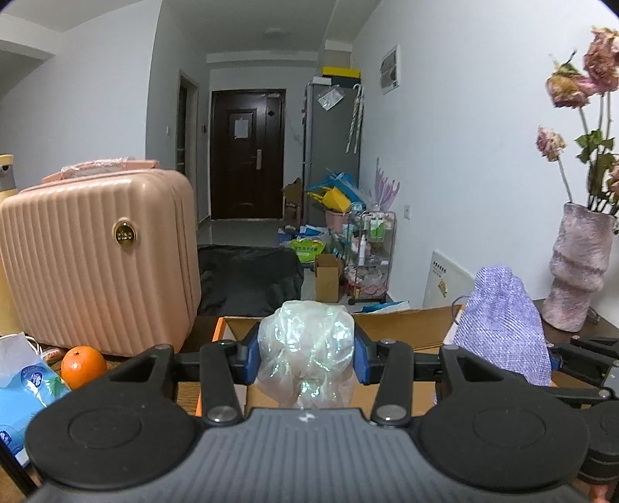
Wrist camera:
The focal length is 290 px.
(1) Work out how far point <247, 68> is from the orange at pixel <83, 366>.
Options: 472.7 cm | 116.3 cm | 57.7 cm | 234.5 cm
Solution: 472.7 cm
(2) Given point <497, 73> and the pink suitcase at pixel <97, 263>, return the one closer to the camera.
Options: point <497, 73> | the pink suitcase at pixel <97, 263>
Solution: the pink suitcase at pixel <97, 263>
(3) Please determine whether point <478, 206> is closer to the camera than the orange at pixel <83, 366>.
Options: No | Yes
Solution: No
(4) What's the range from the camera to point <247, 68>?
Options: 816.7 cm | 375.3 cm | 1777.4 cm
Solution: 375.3 cm
